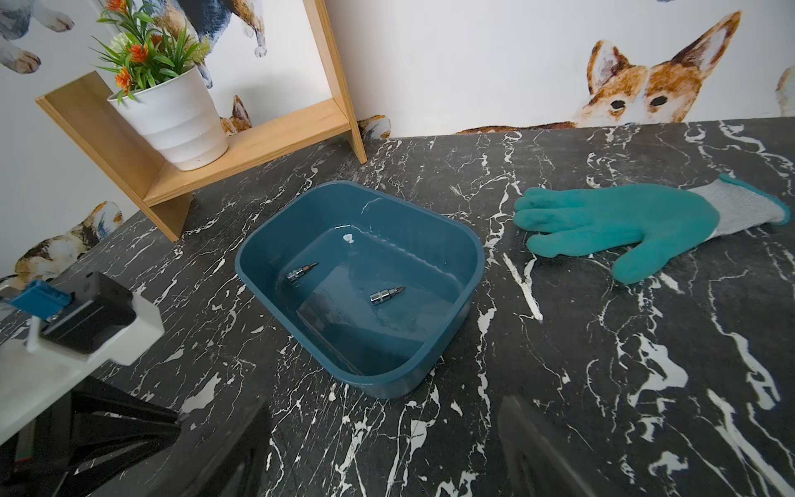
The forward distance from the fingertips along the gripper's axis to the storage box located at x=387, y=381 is 6 cm.
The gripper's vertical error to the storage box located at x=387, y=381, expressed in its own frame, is 6 cm down.
